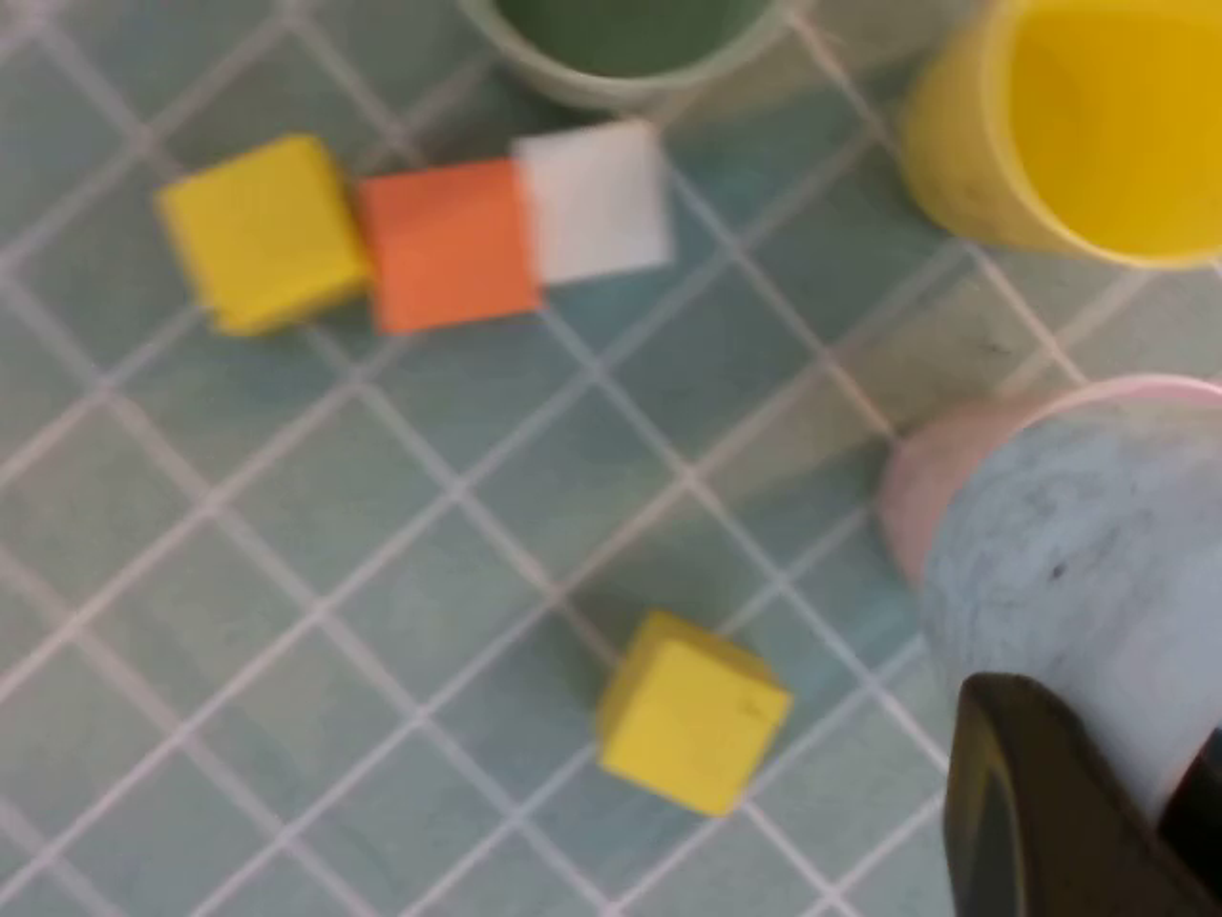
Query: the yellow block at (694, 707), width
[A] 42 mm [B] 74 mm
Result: [A]
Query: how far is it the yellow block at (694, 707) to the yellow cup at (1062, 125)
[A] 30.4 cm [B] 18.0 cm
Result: [B]
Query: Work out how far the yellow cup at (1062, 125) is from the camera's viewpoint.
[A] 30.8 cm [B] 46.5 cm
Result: [A]
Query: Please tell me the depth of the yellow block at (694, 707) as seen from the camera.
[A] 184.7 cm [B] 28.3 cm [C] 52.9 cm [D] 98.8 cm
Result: [B]
